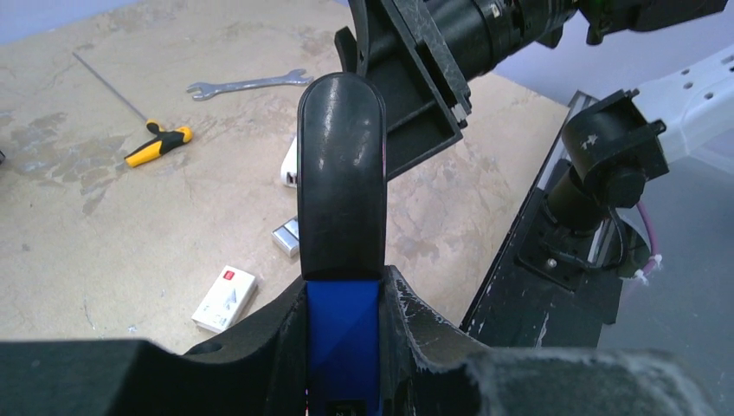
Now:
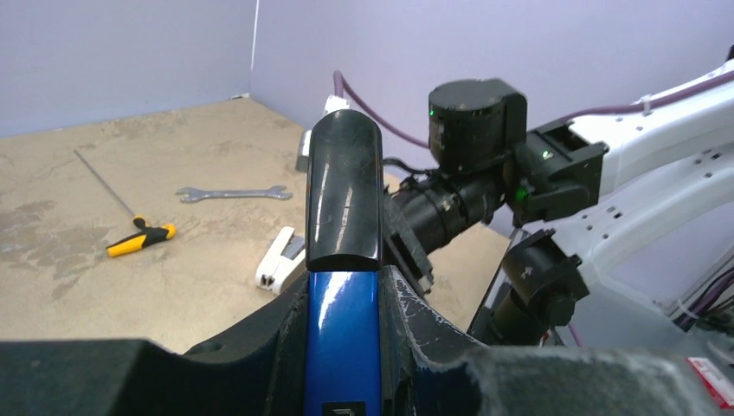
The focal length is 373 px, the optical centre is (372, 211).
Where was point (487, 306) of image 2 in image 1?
[540, 187]
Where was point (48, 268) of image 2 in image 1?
[74, 183]
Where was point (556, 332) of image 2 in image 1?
[620, 212]
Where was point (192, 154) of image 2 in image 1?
[198, 43]
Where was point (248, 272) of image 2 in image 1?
[273, 171]
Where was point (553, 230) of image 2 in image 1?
[636, 92]
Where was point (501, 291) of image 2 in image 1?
[557, 170]
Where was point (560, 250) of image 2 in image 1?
[640, 114]
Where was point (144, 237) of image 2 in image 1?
[160, 143]
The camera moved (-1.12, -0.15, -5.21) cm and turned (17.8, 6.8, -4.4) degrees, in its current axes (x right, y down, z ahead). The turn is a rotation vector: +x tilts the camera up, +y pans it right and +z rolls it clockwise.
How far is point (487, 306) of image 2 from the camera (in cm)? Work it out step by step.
In image 1: (540, 187)
Lens distortion: small
With the camera's turn undone = (540, 187) rotated by (-17.8, -6.8, 4.4) degrees = (490, 315)
Disparity in y = 315 - 306 = 9 px, too small to triangulate
Estimated depth ≈ 53.4 cm
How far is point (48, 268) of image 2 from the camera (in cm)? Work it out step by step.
In image 1: (74, 183)
Lens distortion: small
With the camera's turn undone = (74, 183) rotated by (-17.8, -6.8, 4.4) degrees = (-14, 276)
Disparity in x = -14 - 48 = -62 px
Pixels from centre = -14 - 372 = -386 px
Depth = (focal length * move right - pixels from centre * move ahead) / disparity = (373 * (-1.12) - (-386) * (-5.21)) / (-62) = (-417.76 - 2011.06) / (-62) = -2428.82 / (-62) = 39.2 cm
